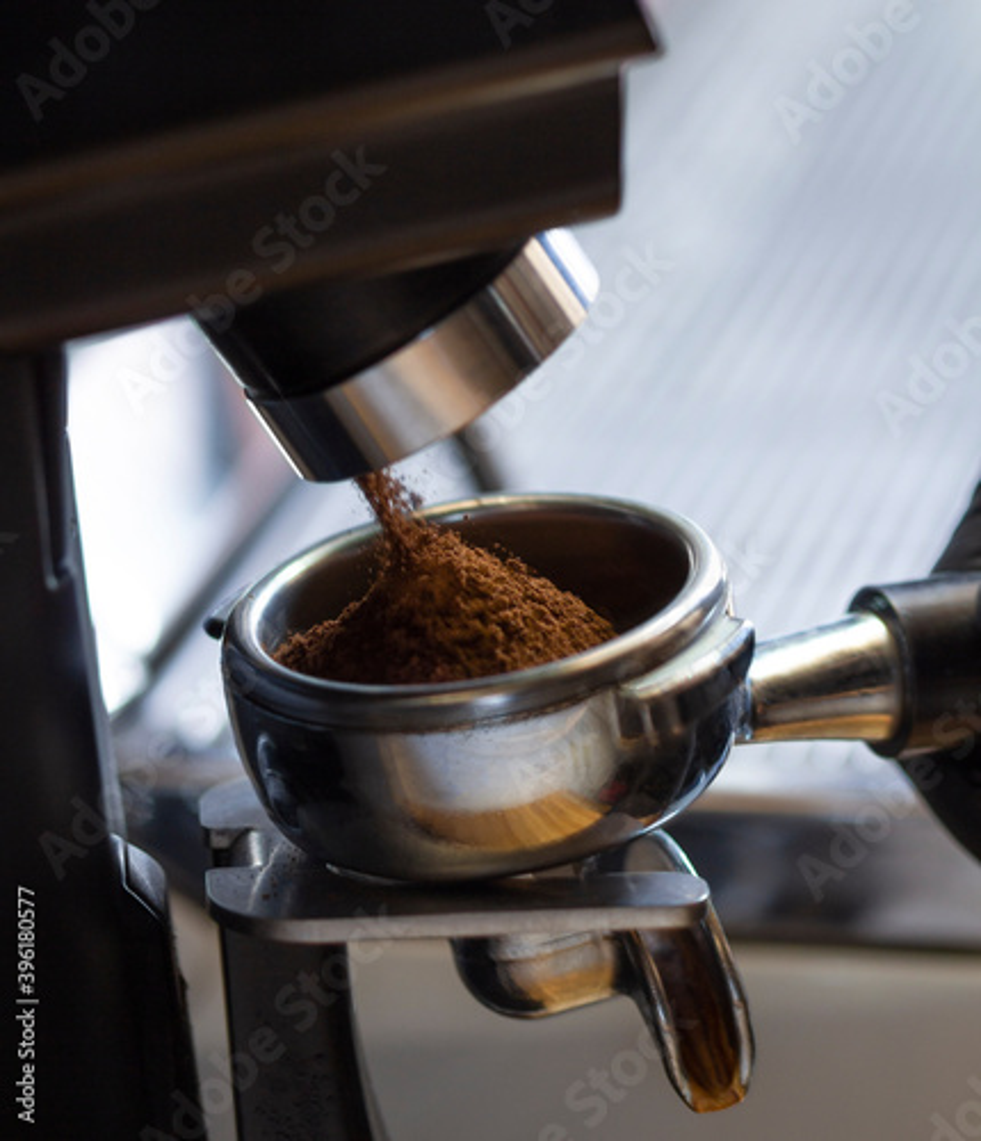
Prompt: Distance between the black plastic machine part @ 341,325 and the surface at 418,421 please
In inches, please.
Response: 0.7

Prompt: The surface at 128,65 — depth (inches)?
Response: 11.9

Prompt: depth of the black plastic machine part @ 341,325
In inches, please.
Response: 12.6

